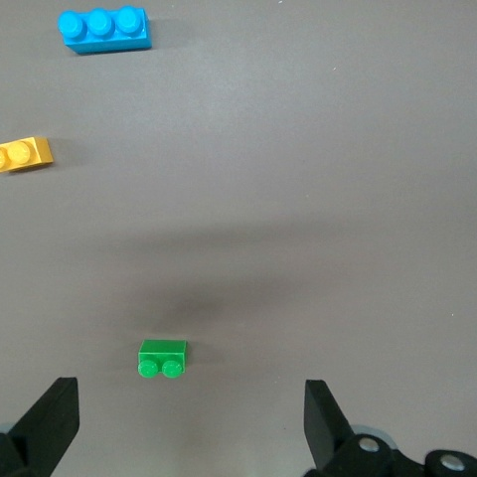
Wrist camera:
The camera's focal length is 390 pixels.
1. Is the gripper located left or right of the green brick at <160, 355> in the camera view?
Right
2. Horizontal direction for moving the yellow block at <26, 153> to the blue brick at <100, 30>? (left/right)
Right
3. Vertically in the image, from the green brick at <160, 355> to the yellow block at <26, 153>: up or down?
Up
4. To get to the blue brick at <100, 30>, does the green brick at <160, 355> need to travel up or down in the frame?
Up
